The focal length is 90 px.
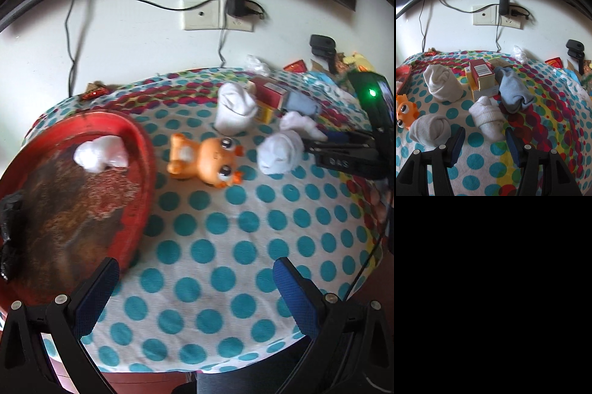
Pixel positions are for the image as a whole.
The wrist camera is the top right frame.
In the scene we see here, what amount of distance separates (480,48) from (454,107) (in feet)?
0.925

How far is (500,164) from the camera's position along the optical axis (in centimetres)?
10.5

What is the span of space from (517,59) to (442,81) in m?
0.246

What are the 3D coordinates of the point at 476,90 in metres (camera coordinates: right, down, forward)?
(-0.029, -0.013, 0.154)

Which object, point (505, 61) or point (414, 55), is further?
point (414, 55)

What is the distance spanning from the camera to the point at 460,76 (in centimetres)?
22.5

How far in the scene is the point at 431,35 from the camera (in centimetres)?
27.5

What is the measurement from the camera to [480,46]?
1.083ft

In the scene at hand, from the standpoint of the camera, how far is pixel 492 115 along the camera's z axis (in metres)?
0.109

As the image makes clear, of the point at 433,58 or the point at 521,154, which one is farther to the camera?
the point at 433,58

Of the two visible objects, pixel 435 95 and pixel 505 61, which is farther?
pixel 505 61

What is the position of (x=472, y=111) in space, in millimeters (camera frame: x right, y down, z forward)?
(-28, 18, 120)

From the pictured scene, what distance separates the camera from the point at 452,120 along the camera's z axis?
14.5 centimetres

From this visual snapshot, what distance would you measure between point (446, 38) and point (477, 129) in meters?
0.388

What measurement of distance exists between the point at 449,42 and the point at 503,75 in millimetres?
330

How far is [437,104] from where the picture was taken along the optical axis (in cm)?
16.3

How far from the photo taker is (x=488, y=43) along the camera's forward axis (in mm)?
317
